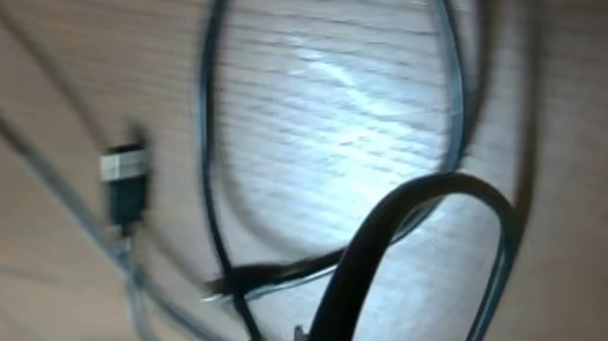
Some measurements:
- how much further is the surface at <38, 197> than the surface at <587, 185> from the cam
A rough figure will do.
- 10 centimeters.
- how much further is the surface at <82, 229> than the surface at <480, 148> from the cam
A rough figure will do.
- 9 centimeters.
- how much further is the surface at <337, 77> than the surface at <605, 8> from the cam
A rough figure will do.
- 3 centimeters.
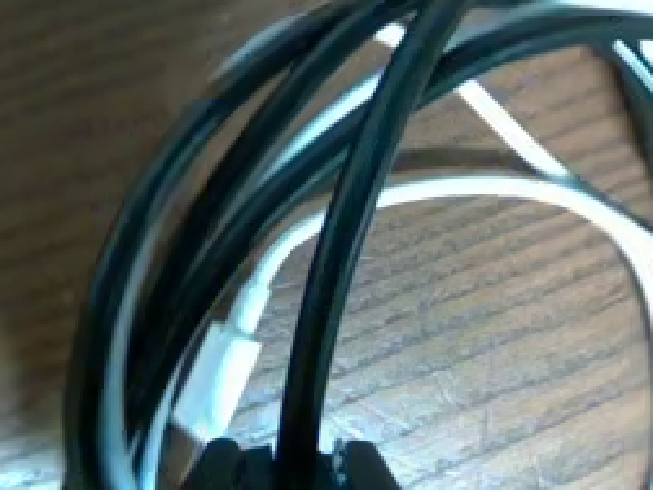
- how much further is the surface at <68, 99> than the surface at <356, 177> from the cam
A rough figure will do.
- 3 centimeters.
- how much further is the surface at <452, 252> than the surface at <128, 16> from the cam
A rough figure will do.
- 2 centimeters.
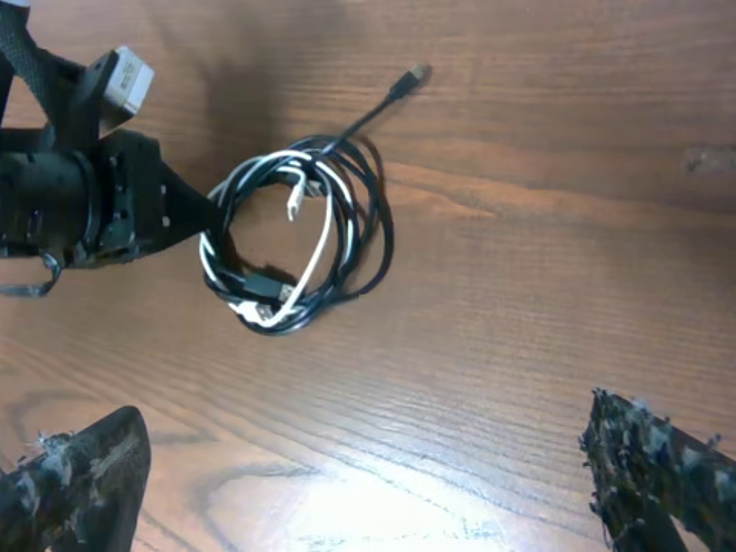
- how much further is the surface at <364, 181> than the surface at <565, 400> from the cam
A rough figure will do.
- 7 centimeters.
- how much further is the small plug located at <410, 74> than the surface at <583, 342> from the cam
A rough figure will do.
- 7 centimeters.
